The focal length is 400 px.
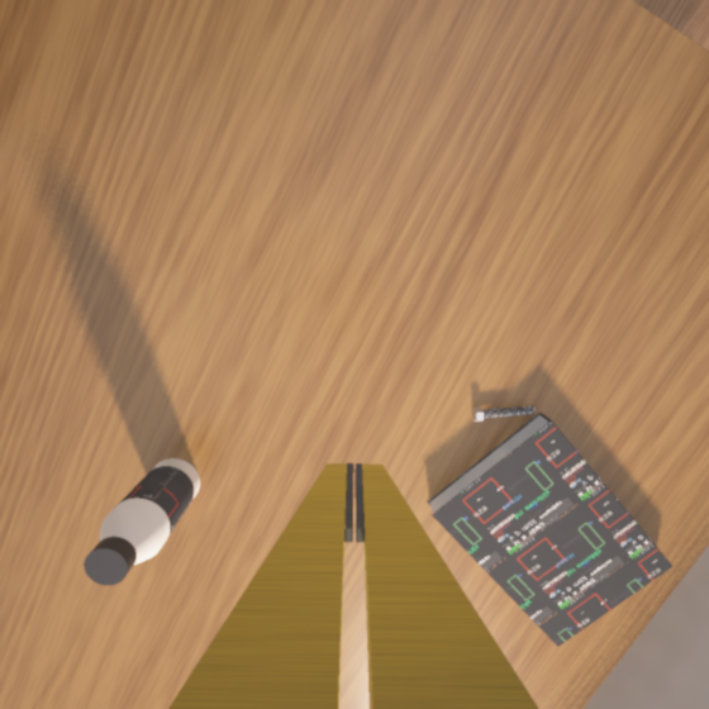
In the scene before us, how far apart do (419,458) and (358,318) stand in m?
0.152

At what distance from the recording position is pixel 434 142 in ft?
1.101

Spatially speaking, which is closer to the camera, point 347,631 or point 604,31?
point 604,31

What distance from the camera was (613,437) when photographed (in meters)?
0.395

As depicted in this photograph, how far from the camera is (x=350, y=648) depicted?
439 mm

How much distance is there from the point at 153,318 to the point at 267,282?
0.108 m

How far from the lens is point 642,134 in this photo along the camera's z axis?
33.8cm

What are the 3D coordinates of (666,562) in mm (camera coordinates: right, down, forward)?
(311, 208, 399)

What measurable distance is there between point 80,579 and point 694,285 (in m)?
0.665

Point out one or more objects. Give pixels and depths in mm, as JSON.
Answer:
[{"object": "book", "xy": [548, 531], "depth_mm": 389}, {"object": "bottle", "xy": [142, 520], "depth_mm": 305}, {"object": "bolt", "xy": [500, 412], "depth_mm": 377}]

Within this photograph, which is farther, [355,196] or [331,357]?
[331,357]

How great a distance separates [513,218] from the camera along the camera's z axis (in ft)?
1.147

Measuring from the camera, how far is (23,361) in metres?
0.366

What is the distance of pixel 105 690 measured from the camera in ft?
1.455

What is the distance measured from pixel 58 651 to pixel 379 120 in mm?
623

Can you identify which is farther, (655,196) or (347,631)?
(347,631)

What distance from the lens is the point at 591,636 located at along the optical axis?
1.454 ft

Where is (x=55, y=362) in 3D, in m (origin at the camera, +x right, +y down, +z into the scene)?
(-0.274, 0.008, 0.367)
